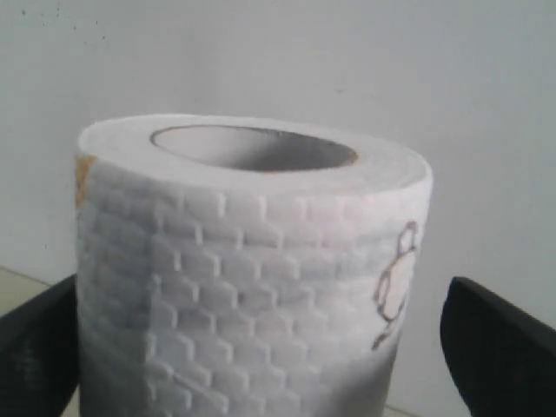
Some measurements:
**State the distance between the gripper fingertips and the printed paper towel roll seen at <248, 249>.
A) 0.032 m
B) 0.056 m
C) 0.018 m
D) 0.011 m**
B) 0.056 m

